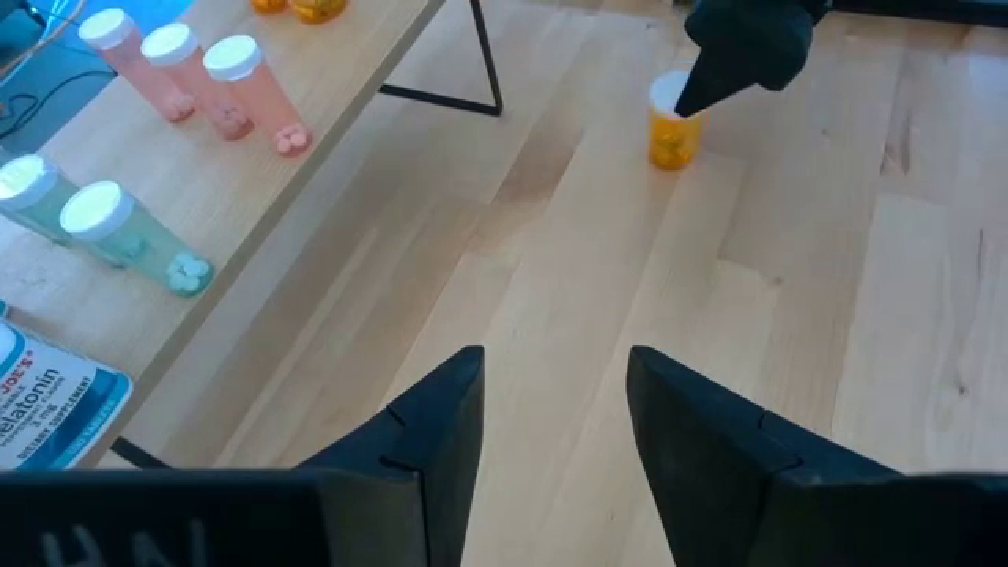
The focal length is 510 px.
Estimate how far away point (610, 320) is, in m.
0.372
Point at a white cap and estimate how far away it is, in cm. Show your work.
Location: (96, 213)
Edge pixels: (72, 235), (120, 187)
Size in the image = sqrt((120 - 72)^2 + (235 - 187)^2) = 68 px
True size: about 2.6 cm
Depth = focal length * true size / size in the image = 510 * 2.6 / 68 = 19.5 cm
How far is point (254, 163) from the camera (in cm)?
29.5
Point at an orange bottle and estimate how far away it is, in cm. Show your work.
Location: (678, 133)
Edge pixels: (677, 71), (677, 169)
Size in the image = 169 - 71 = 98 px
True size: about 7.5 cm
Depth = focal length * true size / size in the image = 510 * 7.5 / 98 = 39.0 cm
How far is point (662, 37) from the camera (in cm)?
50.8
